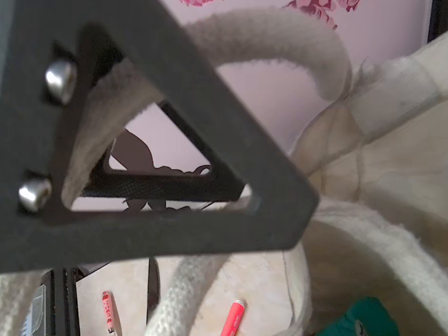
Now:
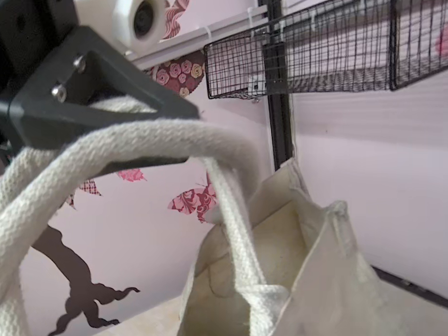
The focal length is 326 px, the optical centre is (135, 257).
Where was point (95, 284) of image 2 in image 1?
[159, 169]
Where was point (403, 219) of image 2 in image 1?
out of view
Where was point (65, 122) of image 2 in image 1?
moved
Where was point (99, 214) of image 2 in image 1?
hidden
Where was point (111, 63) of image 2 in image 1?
moved
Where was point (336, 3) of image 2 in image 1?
out of view
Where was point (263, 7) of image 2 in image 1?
out of view
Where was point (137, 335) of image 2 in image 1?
hidden
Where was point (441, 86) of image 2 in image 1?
out of view
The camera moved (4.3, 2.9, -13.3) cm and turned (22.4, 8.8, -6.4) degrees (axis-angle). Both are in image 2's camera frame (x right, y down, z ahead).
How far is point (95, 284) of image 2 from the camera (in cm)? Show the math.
In image 1: (159, 169)
Lens distortion: small, but non-square pixels can throw off triangulation
Estimated depth ≈ 72.9 cm
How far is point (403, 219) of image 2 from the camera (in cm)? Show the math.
In image 1: out of view, so can't triangulate
Estimated depth ≈ 54.8 cm
